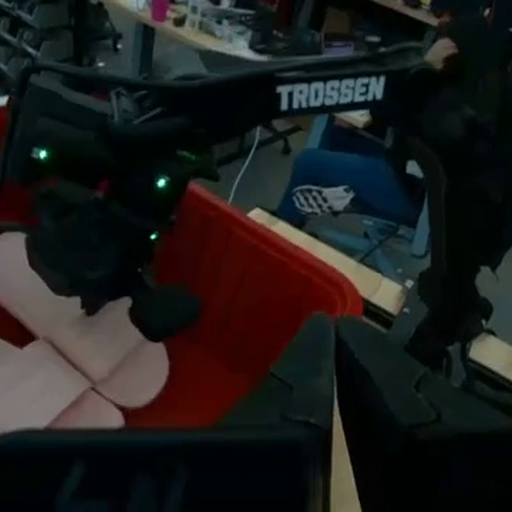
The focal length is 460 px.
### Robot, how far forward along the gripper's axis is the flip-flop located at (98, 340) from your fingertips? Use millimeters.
335 mm

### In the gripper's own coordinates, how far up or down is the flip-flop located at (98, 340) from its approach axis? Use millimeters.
Down: 193 mm

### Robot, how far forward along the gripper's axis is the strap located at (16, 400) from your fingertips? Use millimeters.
249 mm

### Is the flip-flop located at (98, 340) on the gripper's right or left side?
Left

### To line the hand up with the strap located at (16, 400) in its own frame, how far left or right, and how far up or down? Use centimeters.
Left: 26.2 cm, down: 20.6 cm

